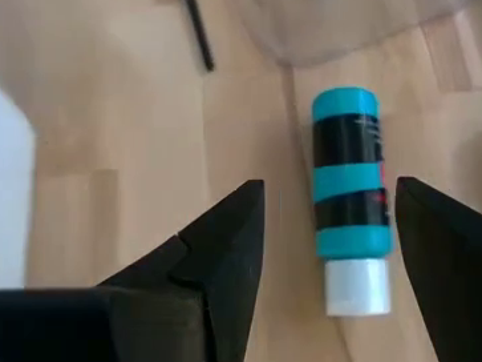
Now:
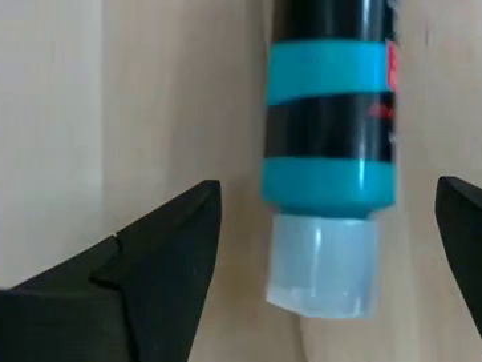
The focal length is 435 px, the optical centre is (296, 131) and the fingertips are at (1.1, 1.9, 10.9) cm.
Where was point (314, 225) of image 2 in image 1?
[349, 263]
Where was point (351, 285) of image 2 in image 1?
[374, 295]
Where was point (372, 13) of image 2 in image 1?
[368, 148]
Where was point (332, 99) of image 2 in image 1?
[351, 194]
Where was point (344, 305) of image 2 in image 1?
[372, 306]
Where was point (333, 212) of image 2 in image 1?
[359, 255]
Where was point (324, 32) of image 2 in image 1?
[344, 160]
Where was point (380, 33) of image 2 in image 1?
[374, 158]
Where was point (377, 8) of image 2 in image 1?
[371, 145]
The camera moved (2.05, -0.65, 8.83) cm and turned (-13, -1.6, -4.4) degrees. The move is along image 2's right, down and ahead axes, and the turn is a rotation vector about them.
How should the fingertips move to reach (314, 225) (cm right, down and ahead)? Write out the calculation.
In image 1: (349, 263)
Lens distortion: small
Without the rotation = (349, 263) rotated by (13, 1.6, 4.4) degrees = (353, 165)
Parallax in y = 165 - 225 = -60 px
Pixels from centre = 165 - 131 = 34 px
Depth = (focal length * move down - pixels from centre * move ahead) / parallax = (435 * (-0.65) - 34 * 8.83) / (-60) = (-282.75 - 300.22) / (-60) = -582.97 / (-60) = 9.7 cm
Right of the camera = (x - centre x) * depth / focal length = (314 - 296) * 9.7 / 435 = 0.4 cm
Down from the camera = (y - centre y) * depth / focal length = (225 - 131) * 9.7 / 435 = 2.1 cm
From the fingertips = (right, down, depth) - fingertips = (0.4, 2.1, 9.7) - (1.1, 1.9, 10.9) = (-0.7, 0.2, -1.2) cm
If I closed now, would that point be between the fingertips? yes
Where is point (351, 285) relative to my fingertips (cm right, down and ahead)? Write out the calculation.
In image 1: (374, 295)
Lens distortion: small
Without the rotation = (374, 295) rotated by (13, 1.6, 4.4) degrees = (373, 196)
Parallax in y = 196 - 285 = -89 px
Pixels from centre = 196 - 131 = 65 px
Depth = (focal length * move down - pixels from centre * move ahead) / parallax = (435 * (-0.65) - 65 * 8.83) / (-89) = (-282.75 - 573.95) / (-89) = -856.7 / (-89) = 9.6 cm
Right of the camera = (x - centre x) * depth / focal length = (351 - 296) * 9.6 / 435 = 1.2 cm
Down from the camera = (y - centre y) * depth / focal length = (285 - 131) * 9.6 / 435 = 3.4 cm
From the fingertips = (right, down, depth) - fingertips = (1.2, 3.4, 9.6) - (1.1, 1.9, 10.9) = (0.1, 1.5, -1.3) cm
If I closed now, would that point be between the fingertips? maybe
